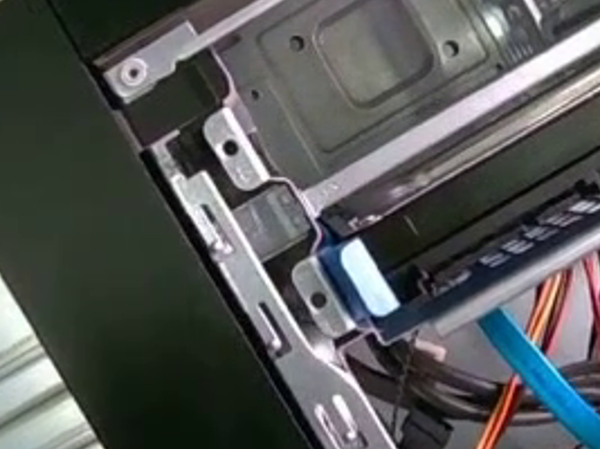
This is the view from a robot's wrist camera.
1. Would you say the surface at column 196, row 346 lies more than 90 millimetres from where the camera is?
Yep
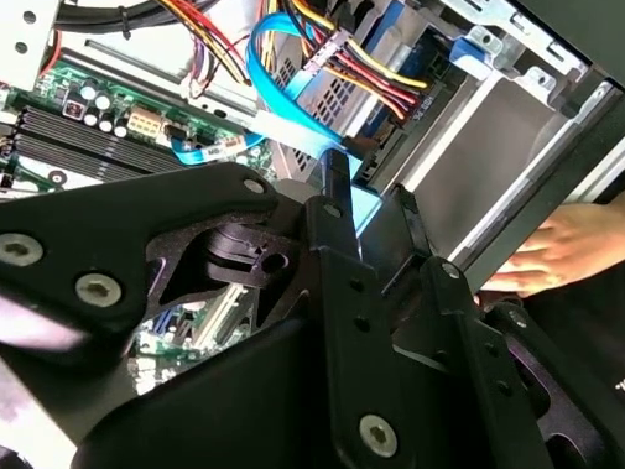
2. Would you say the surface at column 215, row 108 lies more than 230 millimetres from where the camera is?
Yep
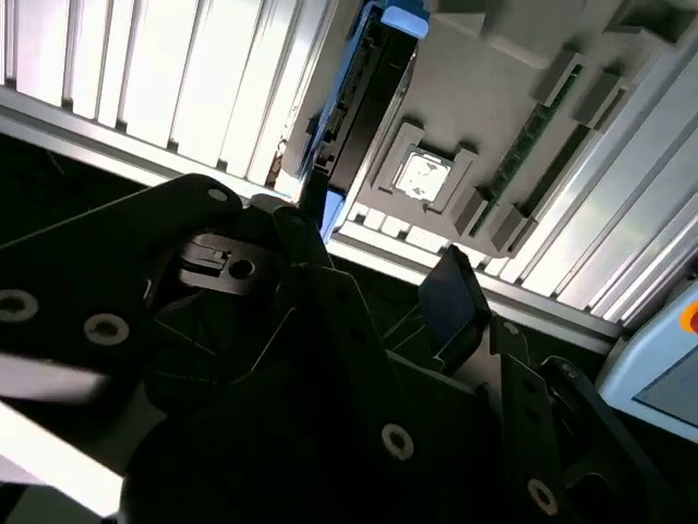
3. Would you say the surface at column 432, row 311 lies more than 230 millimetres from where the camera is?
Nope
